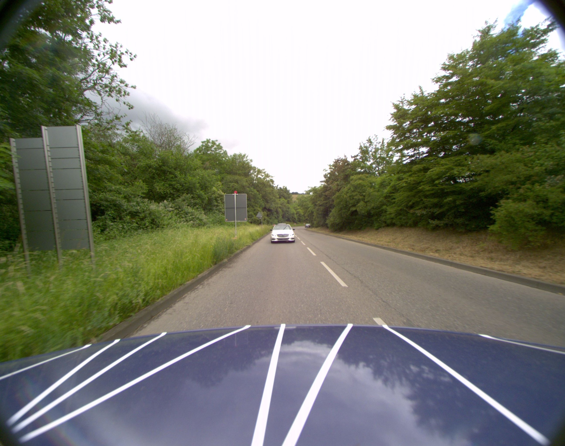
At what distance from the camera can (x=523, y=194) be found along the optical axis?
19.3 ft

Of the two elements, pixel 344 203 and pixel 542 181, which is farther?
pixel 344 203

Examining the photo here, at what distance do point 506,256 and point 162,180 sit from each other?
88.5 ft

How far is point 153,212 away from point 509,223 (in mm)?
18611

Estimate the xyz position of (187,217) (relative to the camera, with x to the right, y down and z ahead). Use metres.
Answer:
(-9.72, -0.79, 20.02)

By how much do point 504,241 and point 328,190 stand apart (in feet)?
69.1

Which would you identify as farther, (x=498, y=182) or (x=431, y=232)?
(x=431, y=232)

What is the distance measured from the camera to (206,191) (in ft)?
89.4

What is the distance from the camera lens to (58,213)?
4029 millimetres

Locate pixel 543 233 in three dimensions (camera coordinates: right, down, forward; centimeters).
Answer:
(706, 23, 539)

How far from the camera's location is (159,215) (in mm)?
15217

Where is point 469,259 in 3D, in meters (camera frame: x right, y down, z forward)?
(6.55, 1.22, 7.01)

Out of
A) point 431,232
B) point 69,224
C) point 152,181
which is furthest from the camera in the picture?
point 152,181

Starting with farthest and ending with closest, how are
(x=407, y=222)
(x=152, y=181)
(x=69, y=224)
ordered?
(x=152, y=181)
(x=407, y=222)
(x=69, y=224)

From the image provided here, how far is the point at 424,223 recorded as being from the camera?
36.4 ft

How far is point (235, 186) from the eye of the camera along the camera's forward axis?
37.8m

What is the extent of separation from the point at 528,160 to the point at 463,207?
2.84 meters

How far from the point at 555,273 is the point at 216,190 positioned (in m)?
33.0

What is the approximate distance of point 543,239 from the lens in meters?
5.35

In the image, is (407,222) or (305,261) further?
(407,222)

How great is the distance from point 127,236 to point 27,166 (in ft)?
31.2

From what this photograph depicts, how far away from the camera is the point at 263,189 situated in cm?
5039

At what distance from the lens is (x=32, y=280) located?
4.44m
